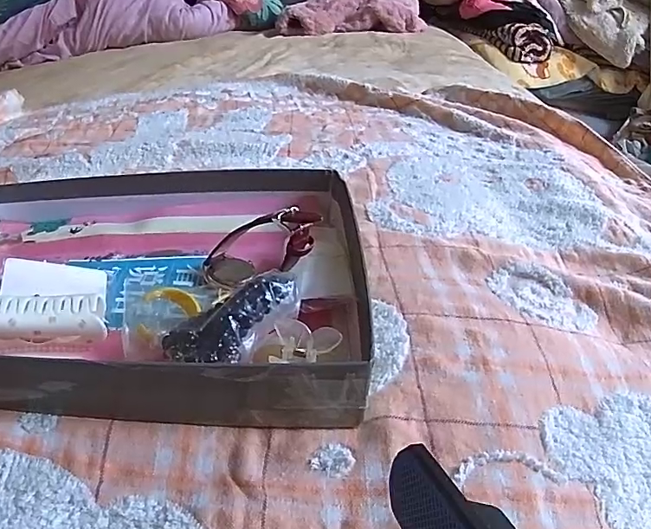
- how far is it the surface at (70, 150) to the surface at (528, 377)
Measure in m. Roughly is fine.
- Just about 0.55 m.
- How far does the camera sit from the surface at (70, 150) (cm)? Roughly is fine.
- 57 cm from the camera.
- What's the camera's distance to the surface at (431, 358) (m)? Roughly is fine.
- I'd say 0.28 m.
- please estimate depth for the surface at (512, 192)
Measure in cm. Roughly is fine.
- It's 49 cm away.
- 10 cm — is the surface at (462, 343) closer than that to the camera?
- no
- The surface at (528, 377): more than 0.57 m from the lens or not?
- no
